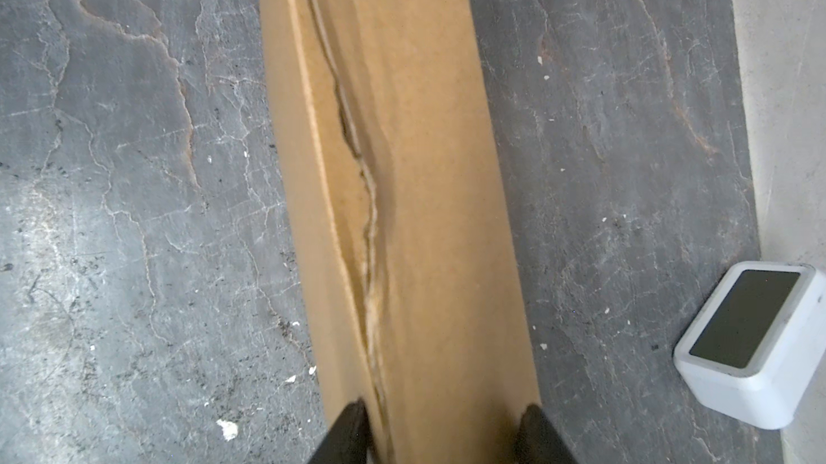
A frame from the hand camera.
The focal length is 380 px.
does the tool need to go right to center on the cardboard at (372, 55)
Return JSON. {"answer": false}
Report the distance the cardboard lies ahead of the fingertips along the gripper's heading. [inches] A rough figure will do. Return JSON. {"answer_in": 1}
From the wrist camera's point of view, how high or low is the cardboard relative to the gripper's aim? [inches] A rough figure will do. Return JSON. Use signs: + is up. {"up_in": 3}
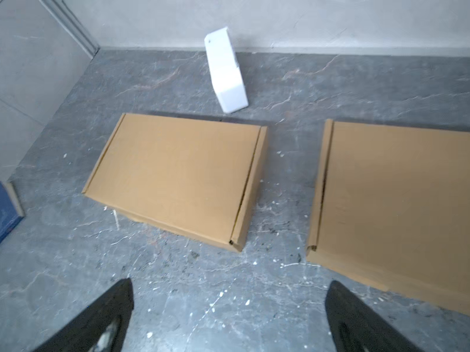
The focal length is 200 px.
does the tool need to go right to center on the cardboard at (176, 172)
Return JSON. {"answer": false}
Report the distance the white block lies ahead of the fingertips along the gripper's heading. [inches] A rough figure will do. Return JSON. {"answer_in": 11}
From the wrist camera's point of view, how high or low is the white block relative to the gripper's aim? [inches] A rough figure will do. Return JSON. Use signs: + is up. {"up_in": 3}
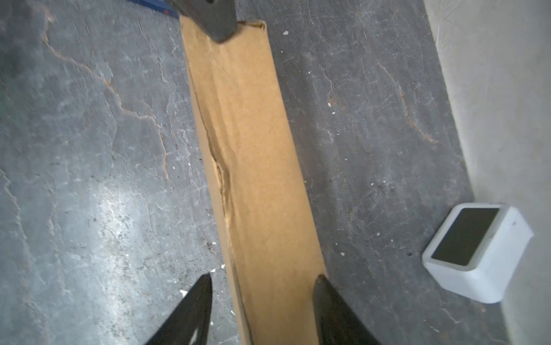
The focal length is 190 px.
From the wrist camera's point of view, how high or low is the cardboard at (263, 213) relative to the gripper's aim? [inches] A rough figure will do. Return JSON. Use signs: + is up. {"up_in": 1}
